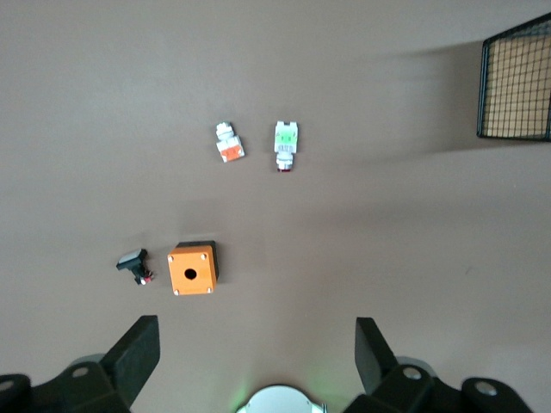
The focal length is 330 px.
Depth estimate for the button at (190, 274), please. Roughly is fine. approx. 0.59 m
What's the z-distance of the spot at pixel (213, 249) from the camera? Roughly is fine. approx. 0.61 m
Based on this photo, what's the distance between the spot at pixel (212, 223) and the button at (190, 274)? Roughly is fine. approx. 0.10 m
